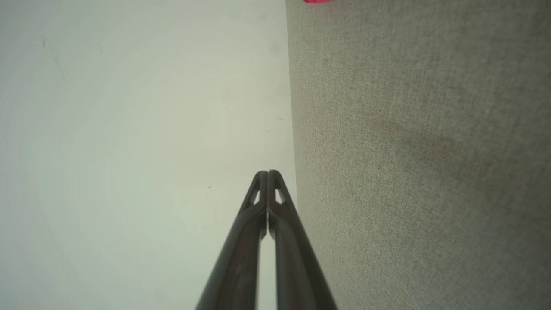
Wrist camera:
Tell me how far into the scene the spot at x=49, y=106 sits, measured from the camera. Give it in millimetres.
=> 383 mm.
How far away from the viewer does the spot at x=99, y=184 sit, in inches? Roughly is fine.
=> 17 in.
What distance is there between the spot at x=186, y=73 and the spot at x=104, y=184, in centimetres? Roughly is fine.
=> 29 cm.
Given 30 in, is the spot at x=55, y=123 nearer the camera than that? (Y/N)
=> Y.
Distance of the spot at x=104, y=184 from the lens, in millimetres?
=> 439 mm.
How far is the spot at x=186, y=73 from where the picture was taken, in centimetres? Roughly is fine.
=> 40 cm.
